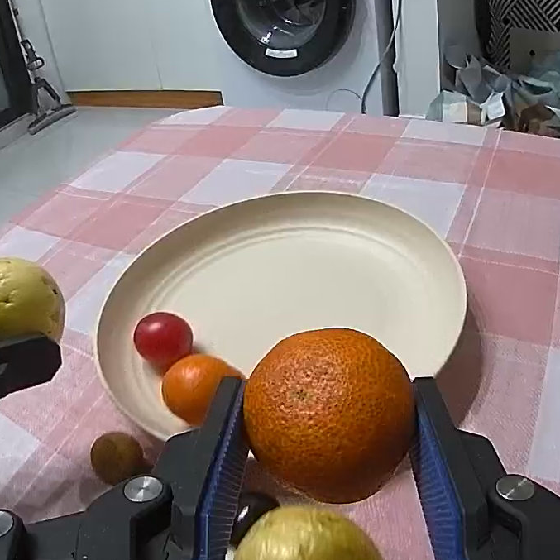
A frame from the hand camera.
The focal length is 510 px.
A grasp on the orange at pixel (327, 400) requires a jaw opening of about 0.04 m.
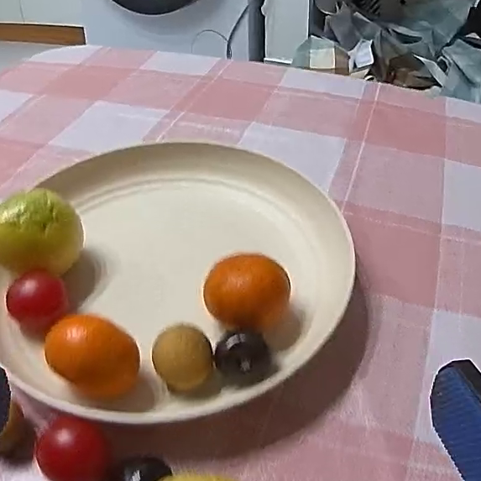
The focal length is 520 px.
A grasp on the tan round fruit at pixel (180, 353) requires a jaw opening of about 0.03 m.
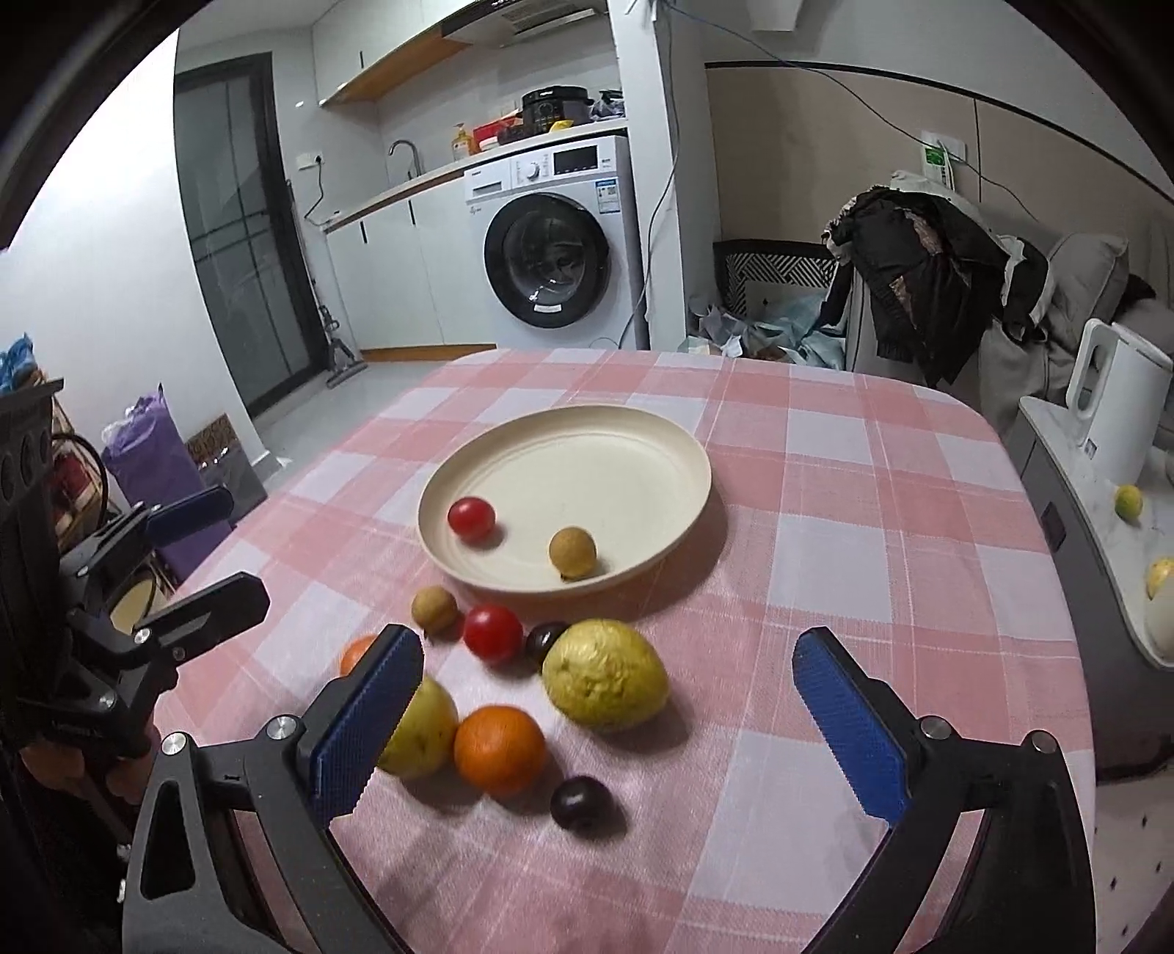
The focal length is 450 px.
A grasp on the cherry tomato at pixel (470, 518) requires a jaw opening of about 0.03 m.
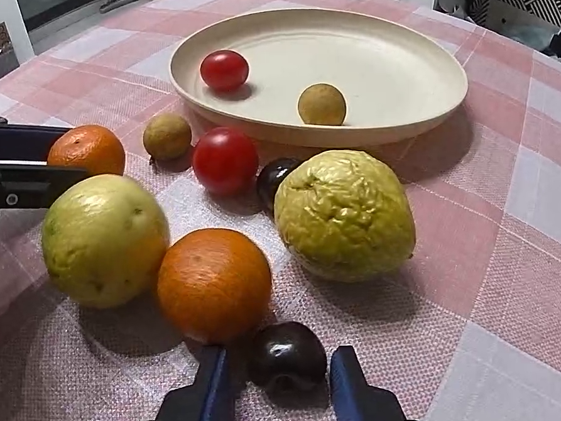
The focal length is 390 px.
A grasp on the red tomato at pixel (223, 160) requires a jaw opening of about 0.03 m.
